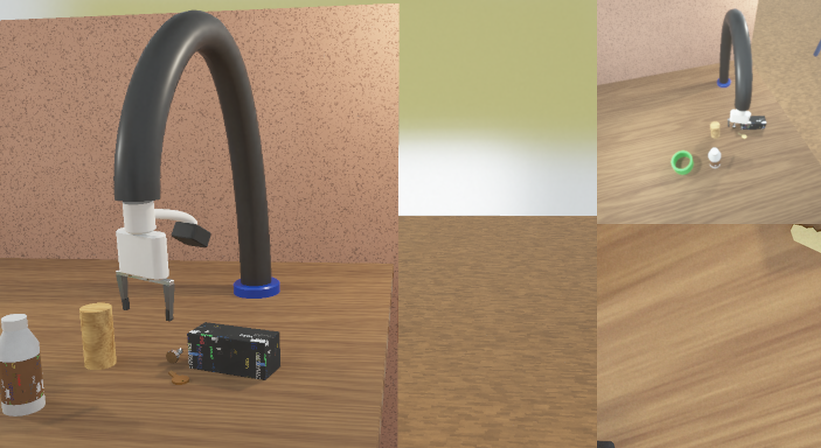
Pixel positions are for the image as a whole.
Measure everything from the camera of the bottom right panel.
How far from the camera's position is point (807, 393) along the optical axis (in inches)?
8.61

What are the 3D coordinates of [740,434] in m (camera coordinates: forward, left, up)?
(0.239, -0.017, -0.052)

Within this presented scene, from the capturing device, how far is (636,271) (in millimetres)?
197

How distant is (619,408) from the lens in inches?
9.46

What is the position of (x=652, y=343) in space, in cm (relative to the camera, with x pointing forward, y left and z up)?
(21.6, 2.6, -0.3)

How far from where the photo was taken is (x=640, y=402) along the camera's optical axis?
0.236 meters

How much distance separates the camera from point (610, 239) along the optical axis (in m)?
0.191

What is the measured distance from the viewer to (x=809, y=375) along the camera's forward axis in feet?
0.698

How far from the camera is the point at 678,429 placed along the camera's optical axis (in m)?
0.243

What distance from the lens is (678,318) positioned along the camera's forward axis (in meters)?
0.206

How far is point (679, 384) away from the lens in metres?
0.227

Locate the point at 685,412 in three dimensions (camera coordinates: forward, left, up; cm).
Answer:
(23.6, 1.2, -3.9)
